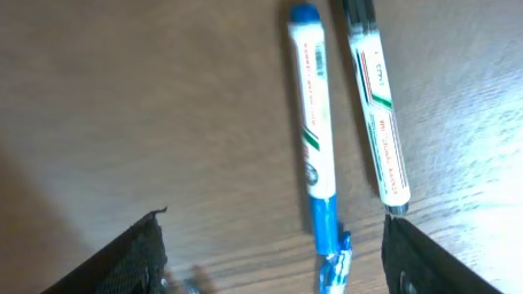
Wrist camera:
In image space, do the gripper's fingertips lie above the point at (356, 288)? Yes.
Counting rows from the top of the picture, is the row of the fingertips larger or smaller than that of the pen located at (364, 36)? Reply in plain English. The row number is larger for the fingertips.
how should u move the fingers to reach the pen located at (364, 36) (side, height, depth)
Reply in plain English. 4.4 centimetres right, 2.2 centimetres up and 11.1 centimetres forward, relative to the hand.
